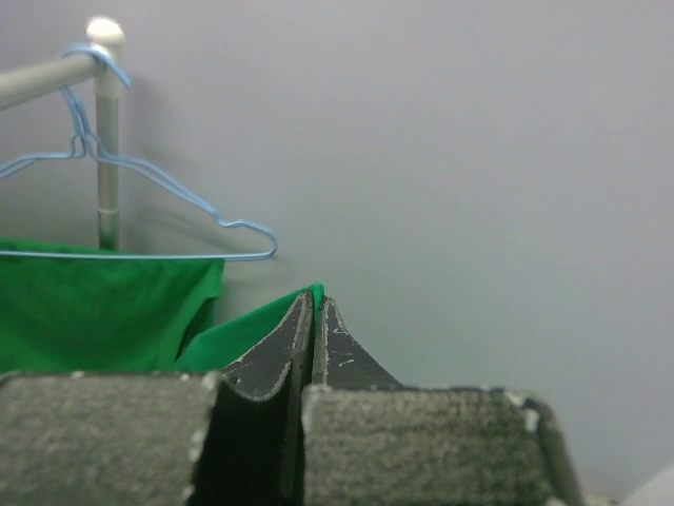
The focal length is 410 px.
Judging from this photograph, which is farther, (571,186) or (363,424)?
(571,186)

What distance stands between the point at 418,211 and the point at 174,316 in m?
0.331

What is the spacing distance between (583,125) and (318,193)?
0.290 m

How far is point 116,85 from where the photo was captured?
0.382m

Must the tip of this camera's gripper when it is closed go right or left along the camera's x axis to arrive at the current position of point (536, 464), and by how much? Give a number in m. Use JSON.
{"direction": "right", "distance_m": 0.021}

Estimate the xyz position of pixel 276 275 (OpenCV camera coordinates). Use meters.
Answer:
(-0.081, 0.027, 0.566)

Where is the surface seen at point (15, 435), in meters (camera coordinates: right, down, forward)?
(-0.024, 0.014, 0.031)

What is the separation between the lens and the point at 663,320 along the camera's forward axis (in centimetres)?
56.9

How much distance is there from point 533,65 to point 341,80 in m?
0.184

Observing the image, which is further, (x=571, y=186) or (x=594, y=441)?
(x=594, y=441)

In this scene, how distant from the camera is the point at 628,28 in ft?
1.195

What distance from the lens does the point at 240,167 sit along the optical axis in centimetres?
47.6

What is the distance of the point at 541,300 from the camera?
562mm

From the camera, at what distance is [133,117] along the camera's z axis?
1.479 feet

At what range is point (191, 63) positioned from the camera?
1.358ft

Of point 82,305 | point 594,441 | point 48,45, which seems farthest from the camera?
point 594,441

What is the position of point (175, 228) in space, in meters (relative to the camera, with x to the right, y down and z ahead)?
(-0.207, -0.035, 0.530)

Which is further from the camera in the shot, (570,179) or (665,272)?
(665,272)

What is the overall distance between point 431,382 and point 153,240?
18.59 inches

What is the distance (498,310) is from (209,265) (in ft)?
1.292

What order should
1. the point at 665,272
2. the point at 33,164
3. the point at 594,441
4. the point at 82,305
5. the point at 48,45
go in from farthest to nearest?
the point at 594,441
the point at 665,272
the point at 82,305
the point at 33,164
the point at 48,45

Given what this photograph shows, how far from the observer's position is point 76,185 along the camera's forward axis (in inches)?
18.27

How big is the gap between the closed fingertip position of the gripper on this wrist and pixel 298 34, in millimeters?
332

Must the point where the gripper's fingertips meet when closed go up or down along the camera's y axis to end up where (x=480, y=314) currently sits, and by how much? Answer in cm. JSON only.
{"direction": "down", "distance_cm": 6.6}

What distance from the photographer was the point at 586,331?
588mm

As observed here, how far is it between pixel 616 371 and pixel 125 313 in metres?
0.713

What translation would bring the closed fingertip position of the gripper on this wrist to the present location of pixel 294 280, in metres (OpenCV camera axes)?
(-0.051, 0.017, 0.419)
